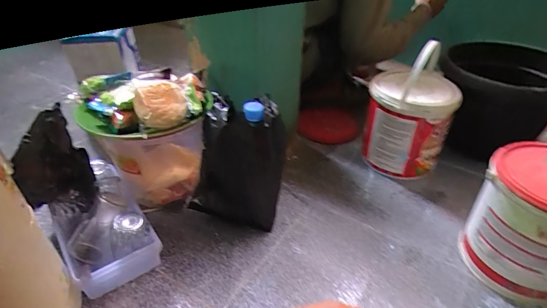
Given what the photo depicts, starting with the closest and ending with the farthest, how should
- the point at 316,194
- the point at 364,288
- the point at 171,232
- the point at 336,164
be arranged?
the point at 364,288, the point at 171,232, the point at 316,194, the point at 336,164

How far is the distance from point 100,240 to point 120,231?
104mm

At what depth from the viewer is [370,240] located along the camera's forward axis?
2.199ft

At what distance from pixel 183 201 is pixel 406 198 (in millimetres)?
478

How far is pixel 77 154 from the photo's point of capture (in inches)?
23.41

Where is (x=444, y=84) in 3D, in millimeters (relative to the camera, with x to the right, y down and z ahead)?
(357, -145, 749)

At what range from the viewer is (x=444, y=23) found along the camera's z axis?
1.019m

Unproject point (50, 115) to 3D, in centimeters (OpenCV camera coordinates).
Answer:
(-35.6, -6.1, 57.3)

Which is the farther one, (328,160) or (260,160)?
(328,160)

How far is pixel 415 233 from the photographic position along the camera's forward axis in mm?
689

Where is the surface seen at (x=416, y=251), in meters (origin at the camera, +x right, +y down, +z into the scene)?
(0.261, 0.178, 0.656)

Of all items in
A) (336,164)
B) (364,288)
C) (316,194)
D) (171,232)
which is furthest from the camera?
(336,164)

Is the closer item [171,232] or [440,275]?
[440,275]

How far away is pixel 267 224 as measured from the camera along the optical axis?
70.0 cm

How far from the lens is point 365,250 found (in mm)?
651

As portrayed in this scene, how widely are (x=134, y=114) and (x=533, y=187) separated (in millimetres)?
625

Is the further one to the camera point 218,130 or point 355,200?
point 355,200

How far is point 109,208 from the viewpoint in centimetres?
61.8

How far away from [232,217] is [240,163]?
0.430 feet

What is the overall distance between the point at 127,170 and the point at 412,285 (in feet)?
1.821

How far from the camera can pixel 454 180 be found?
839 millimetres

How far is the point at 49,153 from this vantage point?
1.917ft

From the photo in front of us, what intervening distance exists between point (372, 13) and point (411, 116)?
0.239m
